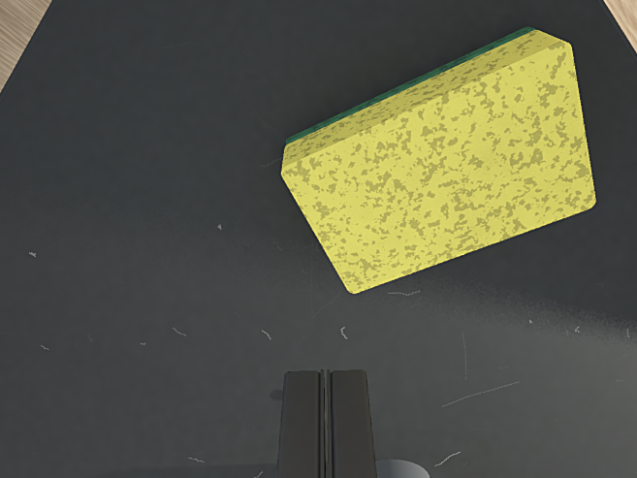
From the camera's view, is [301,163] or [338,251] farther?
[338,251]

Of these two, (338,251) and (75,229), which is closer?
(338,251)

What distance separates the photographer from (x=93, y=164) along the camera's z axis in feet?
0.622

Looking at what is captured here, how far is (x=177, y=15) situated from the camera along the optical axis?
0.158 metres

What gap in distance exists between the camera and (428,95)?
0.152 metres

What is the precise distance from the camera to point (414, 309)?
0.779ft

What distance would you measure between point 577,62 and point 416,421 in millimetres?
222

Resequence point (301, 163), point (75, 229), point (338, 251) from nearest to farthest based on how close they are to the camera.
point (301, 163) < point (338, 251) < point (75, 229)

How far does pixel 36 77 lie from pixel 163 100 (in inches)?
1.85

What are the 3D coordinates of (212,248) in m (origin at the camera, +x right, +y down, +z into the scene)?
(-0.050, 0.005, 0.214)

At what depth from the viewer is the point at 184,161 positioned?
18.9 centimetres

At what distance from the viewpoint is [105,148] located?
0.186 metres

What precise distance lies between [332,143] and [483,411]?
0.708ft

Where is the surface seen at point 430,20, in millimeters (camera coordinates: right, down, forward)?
(40, -77, 160)

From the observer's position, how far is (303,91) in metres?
0.174

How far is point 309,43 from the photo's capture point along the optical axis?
0.537 feet

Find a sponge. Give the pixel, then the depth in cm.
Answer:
[446,161], 15.7 cm

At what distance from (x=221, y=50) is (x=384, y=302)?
5.58 inches
